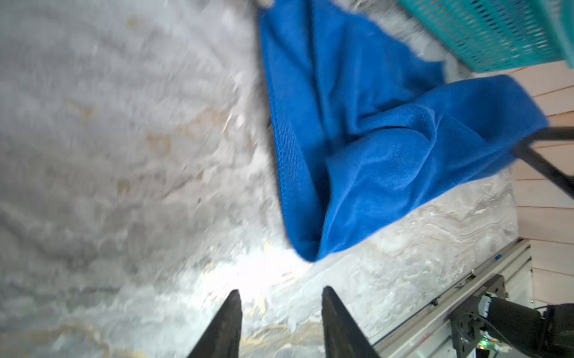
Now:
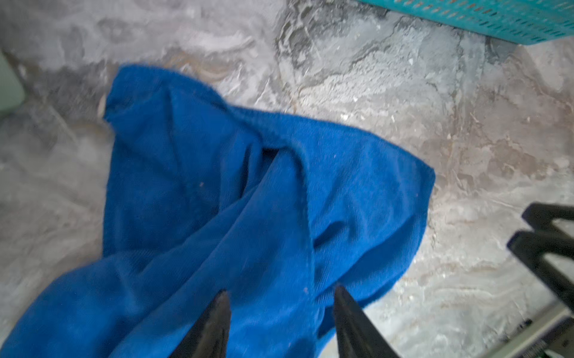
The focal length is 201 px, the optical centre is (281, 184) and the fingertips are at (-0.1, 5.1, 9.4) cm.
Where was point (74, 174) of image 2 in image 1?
[216, 32]
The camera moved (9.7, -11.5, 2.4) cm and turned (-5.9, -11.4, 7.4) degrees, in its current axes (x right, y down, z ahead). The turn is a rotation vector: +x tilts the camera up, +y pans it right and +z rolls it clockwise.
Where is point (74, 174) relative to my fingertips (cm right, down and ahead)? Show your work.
Same point in image 1: (216, 32)
Lens distortion: small
Without the rotation = (216, 32) rotated by (5.9, 11.4, -7.4) degrees = (234, 14)
Parallax in x = 234 − 74 = 160 px
Pixels from centre = 234 − 281 = -47 px
Depth = (focal length × move right − pixels from centre × move ahead) / parallax = (201 × 9.7 − (-47) × 2.4) / 160 = (1949.7 − (-112.8)) / 160 = 2062.5 / 160 = 12.9 cm
Right of the camera = (x − centre x) × depth / focal length = (74 − 281) × 12.9 / 201 = -13.3 cm
Down from the camera = (y − centre y) × depth / focal length = (174 − 184) × 12.9 / 201 = -0.6 cm
Offset = (right, down, depth) − fingertips = (-13.3, -0.6, 12.9) − (-0.1, 5.1, 9.4) = (-13.2, -5.7, 3.5) cm
Between the fingers? no
